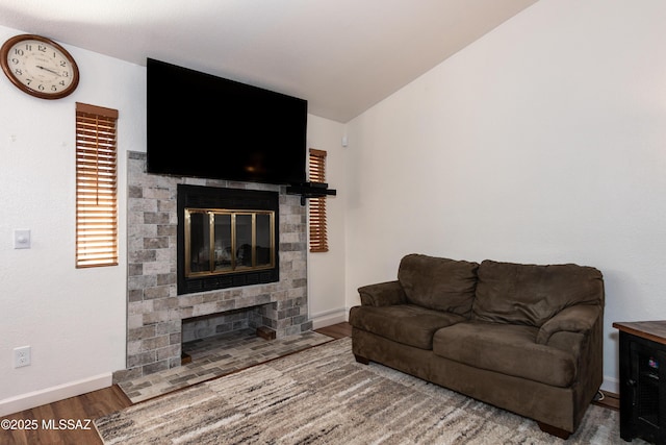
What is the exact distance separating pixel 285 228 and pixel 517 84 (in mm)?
2677

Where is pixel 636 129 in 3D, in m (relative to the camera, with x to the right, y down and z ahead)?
(2.18, -0.66, 2.56)

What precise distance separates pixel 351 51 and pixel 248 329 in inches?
126

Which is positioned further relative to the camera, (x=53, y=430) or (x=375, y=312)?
(x=375, y=312)

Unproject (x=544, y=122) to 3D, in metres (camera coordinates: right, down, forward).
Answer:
(1.79, -0.85, 3.02)

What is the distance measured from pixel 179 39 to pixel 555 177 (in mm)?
3195

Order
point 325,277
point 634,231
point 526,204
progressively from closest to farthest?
point 634,231 < point 526,204 < point 325,277

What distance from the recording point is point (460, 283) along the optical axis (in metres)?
3.17

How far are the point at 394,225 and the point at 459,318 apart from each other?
1.47m

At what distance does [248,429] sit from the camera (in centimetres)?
220

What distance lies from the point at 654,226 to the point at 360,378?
240 centimetres

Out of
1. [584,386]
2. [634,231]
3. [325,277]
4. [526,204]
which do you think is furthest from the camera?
[325,277]

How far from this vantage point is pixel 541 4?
3012 mm

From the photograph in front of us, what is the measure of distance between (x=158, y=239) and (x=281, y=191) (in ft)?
4.61

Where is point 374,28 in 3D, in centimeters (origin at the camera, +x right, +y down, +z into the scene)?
(35, -164, 302)

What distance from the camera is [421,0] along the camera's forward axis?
278 centimetres

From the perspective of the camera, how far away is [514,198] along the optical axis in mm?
3215

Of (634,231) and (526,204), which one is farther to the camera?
(526,204)

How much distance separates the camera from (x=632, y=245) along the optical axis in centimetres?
257

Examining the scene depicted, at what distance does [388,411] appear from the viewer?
241cm

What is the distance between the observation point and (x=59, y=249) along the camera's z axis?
260cm

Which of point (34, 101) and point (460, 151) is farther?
point (460, 151)

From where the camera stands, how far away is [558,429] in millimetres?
2074
